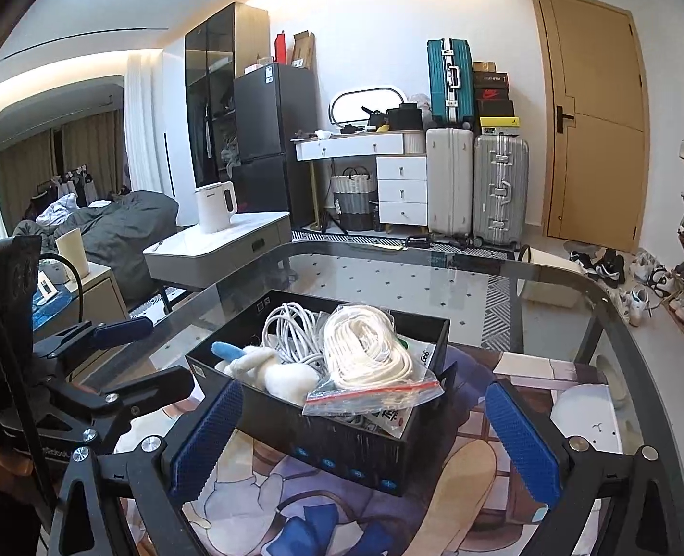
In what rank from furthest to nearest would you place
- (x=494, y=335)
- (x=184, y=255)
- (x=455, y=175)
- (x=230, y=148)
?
1. (x=230, y=148)
2. (x=455, y=175)
3. (x=184, y=255)
4. (x=494, y=335)

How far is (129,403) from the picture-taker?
105 millimetres

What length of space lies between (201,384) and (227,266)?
3.253 feet

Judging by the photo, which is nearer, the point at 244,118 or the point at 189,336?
the point at 189,336

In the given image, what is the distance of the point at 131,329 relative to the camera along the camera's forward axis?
197mm

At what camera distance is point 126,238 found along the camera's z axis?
1409 millimetres

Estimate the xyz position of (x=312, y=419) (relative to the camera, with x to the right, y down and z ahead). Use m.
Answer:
(-0.018, 0.079, 0.154)

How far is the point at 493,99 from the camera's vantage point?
1466 mm

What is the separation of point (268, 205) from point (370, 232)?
90.5 cm

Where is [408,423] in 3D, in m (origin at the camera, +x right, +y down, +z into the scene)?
(0.034, 0.075, 0.138)

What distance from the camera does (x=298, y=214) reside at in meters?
2.40

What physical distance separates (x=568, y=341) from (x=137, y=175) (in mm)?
3966

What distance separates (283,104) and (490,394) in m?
2.45

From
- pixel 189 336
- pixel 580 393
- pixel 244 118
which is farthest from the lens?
pixel 244 118

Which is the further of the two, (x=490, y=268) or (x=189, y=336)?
(x=490, y=268)

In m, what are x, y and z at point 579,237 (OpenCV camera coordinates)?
(1.885, -0.367, 1.789)

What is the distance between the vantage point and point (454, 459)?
0.18 m

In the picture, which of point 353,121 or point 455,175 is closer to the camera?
point 455,175

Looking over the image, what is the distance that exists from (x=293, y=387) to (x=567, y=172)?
2.43 meters

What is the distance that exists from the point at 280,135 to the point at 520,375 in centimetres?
230.7

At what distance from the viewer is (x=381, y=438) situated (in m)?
0.13

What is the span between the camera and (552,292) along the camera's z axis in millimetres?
404

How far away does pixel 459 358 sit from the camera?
0.921 feet
